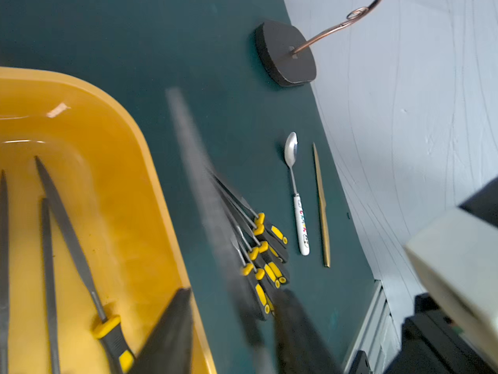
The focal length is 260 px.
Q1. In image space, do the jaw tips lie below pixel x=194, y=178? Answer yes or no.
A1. Yes.

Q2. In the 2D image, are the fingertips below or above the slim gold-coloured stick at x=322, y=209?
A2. The fingertips appear below the slim gold-coloured stick at x=322, y=209 in the 2D image.

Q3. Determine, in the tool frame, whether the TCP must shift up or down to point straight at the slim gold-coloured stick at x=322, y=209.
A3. In the end effector's frame, the vertical direction toward the slim gold-coloured stick at x=322, y=209 is down.

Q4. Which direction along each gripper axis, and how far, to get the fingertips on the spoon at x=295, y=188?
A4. In the end effector's own frame, reaching the spoon at x=295, y=188 takes a move of 94 mm to the right, 144 mm down and 290 mm forward.

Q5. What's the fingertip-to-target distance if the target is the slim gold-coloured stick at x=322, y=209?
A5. Around 408 mm to the slim gold-coloured stick at x=322, y=209.

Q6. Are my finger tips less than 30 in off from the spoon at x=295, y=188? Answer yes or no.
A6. yes

